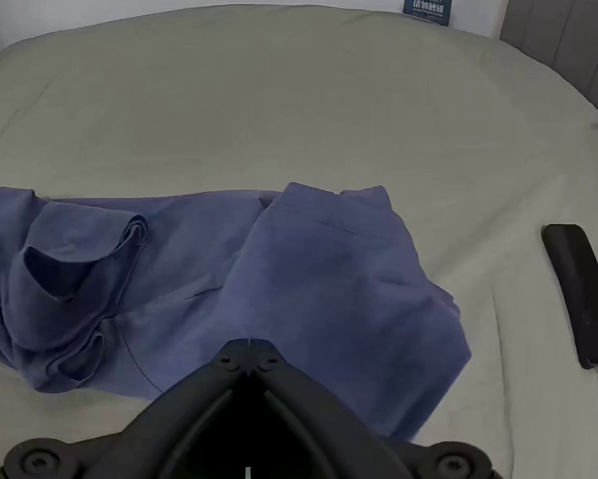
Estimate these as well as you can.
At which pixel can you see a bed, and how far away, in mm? (239, 88), 353 mm
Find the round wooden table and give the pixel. I don't see the round wooden table anywhere in the frame.
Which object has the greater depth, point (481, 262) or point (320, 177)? Point (320, 177)
